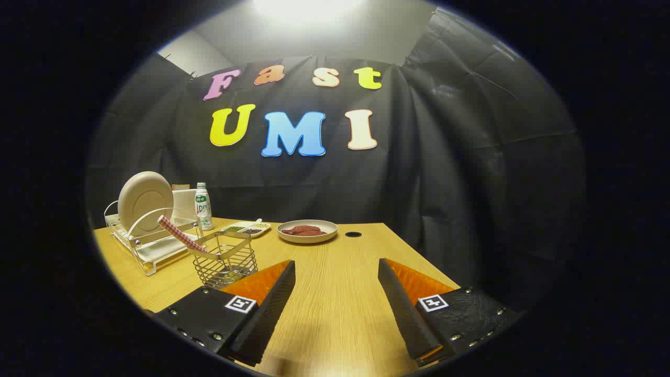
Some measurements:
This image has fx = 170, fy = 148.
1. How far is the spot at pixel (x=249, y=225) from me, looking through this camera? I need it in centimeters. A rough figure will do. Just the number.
56
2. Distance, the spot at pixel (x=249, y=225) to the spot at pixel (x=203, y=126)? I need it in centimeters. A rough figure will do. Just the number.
87
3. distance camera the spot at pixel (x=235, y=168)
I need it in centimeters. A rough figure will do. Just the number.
82
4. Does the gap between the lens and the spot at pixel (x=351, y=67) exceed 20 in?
Yep.
